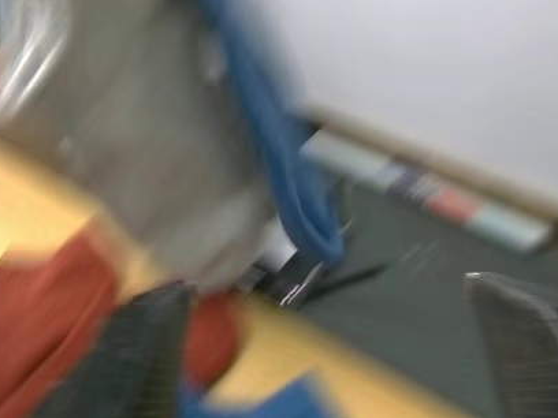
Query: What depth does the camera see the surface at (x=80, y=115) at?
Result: Roughly 212 millimetres from the viewpoint.
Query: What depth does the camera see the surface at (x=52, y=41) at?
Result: Roughly 195 millimetres from the viewpoint.
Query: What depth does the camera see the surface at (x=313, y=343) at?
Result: Roughly 258 millimetres from the viewpoint.
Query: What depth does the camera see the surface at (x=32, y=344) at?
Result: Roughly 284 millimetres from the viewpoint.
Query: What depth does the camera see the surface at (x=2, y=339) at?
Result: Roughly 290 millimetres from the viewpoint.
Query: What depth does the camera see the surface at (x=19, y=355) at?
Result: Roughly 280 millimetres from the viewpoint.
